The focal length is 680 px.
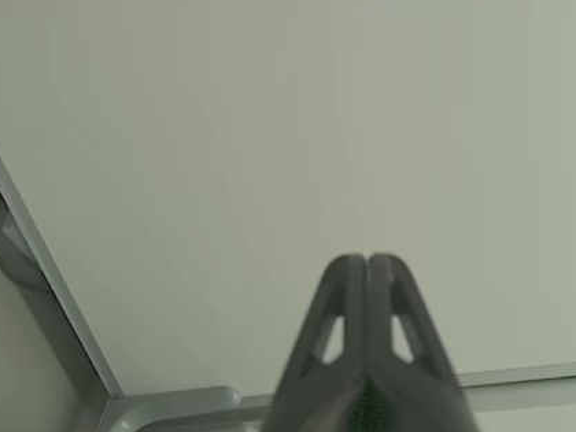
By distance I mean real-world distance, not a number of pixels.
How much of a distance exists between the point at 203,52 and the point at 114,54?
0.09m

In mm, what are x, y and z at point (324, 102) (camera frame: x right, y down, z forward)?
(39, -118, 699)

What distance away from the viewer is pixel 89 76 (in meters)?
0.72

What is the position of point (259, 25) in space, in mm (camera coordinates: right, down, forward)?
(-25, -187, 669)

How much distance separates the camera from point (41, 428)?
0.90 metres

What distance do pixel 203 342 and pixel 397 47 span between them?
0.45 meters

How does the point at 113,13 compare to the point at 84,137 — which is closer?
the point at 113,13

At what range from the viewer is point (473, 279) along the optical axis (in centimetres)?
78.3

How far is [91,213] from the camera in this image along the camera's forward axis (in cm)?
80.5

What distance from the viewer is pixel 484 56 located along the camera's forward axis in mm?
651

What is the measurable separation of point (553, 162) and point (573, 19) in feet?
0.50

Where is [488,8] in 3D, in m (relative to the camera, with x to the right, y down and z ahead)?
(0.194, -0.200, 0.628)

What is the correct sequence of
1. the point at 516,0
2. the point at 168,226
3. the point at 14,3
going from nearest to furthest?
the point at 516,0
the point at 14,3
the point at 168,226

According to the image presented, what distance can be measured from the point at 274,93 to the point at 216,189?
0.443ft

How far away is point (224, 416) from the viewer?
95.3 cm

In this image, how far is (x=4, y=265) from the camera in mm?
886

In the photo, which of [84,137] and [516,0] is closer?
[516,0]

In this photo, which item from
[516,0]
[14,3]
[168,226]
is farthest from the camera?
[168,226]

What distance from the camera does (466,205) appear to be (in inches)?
28.95

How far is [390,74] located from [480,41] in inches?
3.76

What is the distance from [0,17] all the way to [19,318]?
1.271 feet

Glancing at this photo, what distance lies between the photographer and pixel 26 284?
0.91 metres

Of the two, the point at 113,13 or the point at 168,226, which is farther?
the point at 168,226
